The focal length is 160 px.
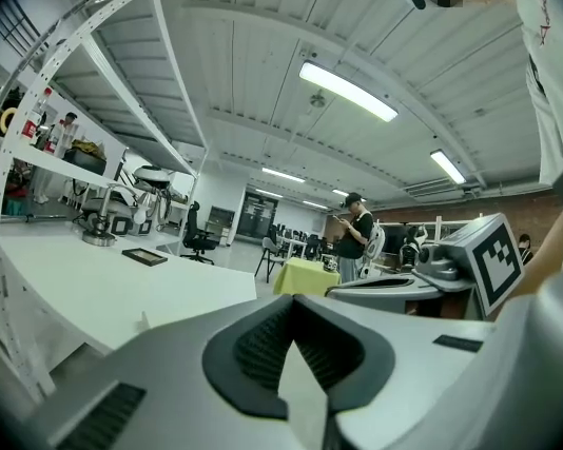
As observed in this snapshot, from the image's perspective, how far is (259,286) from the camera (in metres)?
2.66

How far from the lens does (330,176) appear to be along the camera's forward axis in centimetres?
436.0

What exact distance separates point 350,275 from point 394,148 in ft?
7.99

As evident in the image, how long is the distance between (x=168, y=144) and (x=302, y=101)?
76.01 inches

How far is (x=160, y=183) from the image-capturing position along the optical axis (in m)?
1.19

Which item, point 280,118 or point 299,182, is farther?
point 299,182

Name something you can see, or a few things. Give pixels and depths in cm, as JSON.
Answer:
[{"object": "person", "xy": [354, 233], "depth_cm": 174.8}]

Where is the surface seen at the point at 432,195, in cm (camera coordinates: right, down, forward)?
(405.2, -71.9, 320.7)

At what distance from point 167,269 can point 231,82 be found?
258.7 centimetres

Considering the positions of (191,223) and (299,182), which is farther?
(299,182)

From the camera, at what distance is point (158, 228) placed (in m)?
1.22

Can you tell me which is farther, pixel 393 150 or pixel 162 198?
pixel 393 150

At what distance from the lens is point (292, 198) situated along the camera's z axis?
4573 millimetres

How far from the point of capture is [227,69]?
4.963 ft

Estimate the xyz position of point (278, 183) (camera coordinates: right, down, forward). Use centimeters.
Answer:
(-8.2, -119.1, 449.1)

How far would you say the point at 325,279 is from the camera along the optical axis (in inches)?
64.70

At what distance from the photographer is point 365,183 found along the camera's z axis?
164.63 inches

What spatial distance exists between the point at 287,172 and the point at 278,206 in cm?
102.5
